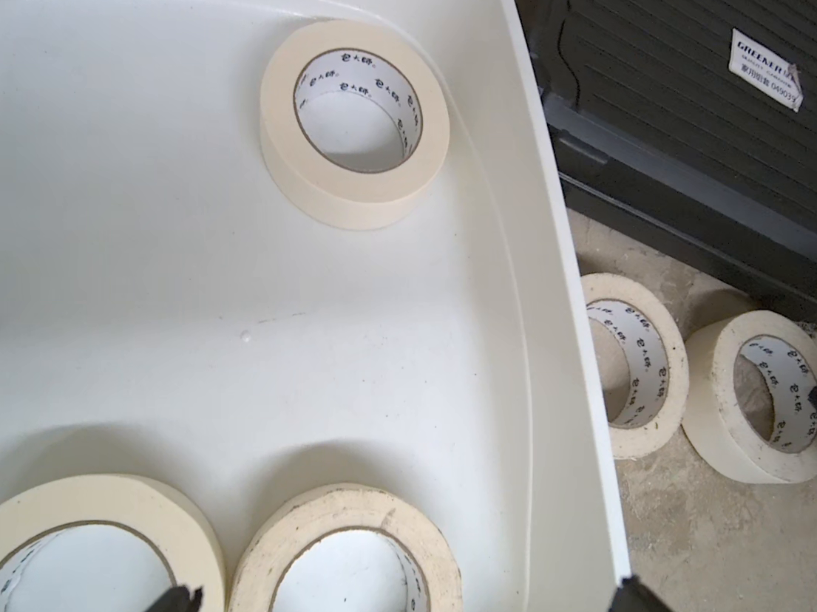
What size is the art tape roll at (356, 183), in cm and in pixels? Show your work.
True span ≈ 12.3 cm
Opposite edges: (354, 21), (354, 229)
Span in pixels = 229 - 21 = 208 px
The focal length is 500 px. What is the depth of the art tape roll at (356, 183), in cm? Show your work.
Depth = focal length * true span / span in pixels = 500 * 12.3 / 208 = 29.6 cm
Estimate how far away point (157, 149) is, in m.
0.296
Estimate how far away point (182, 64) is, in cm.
31.1
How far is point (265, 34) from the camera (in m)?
0.332
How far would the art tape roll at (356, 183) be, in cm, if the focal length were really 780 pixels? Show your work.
Depth = focal length * true span / span in pixels = 780 * 12.3 / 208 = 46.1 cm
